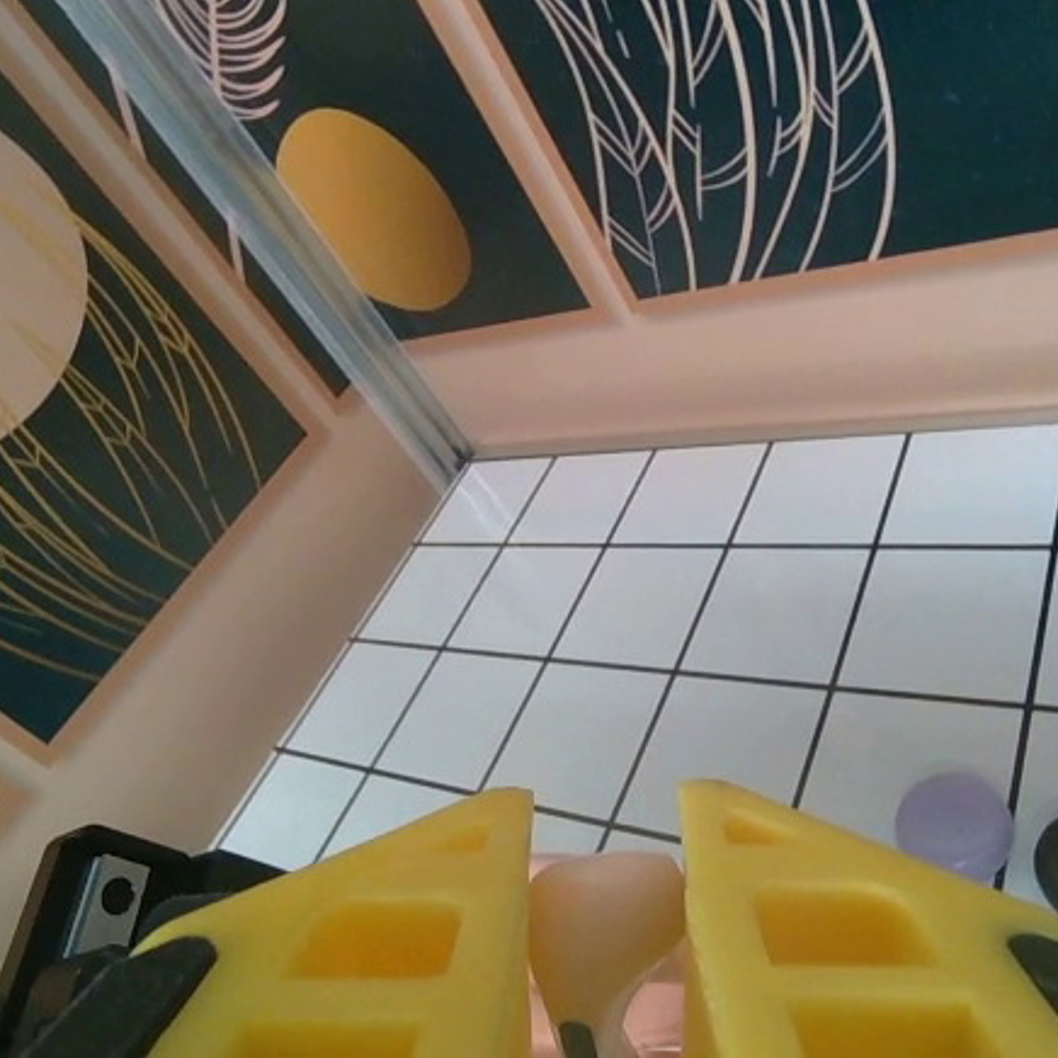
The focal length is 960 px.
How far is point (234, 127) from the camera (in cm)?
73.4
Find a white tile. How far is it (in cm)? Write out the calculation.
Position in the image: (928, 624)
Edge pixels: (861, 611), (1035, 627)
Span in pixels = √((1035 − 861)² + (627 − 611)²) = 175 px
Real span ≈ 9.1 cm
Distance from the camera = focal length × real span ÷ span in pixels = 960 × 9.1 ÷ 175 = 49.9 cm
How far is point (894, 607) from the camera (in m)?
0.536
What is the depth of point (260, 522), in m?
0.779
